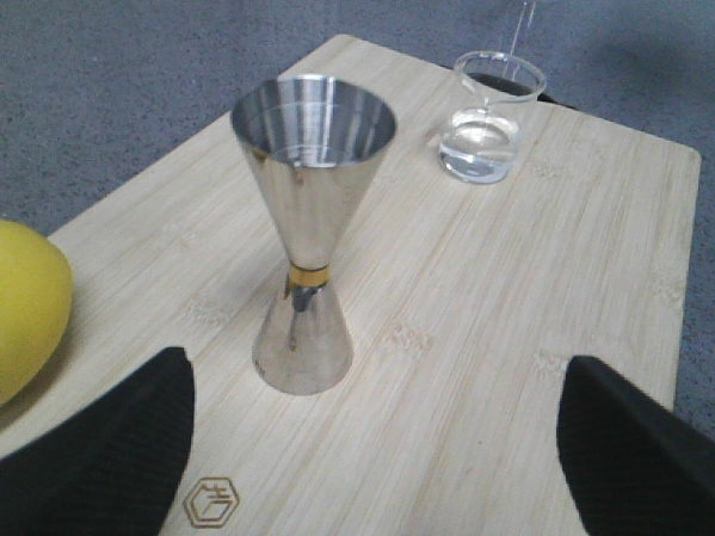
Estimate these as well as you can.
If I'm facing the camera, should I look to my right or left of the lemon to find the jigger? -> left
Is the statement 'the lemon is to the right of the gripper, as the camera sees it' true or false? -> false
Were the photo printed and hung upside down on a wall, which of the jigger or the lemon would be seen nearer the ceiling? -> the lemon
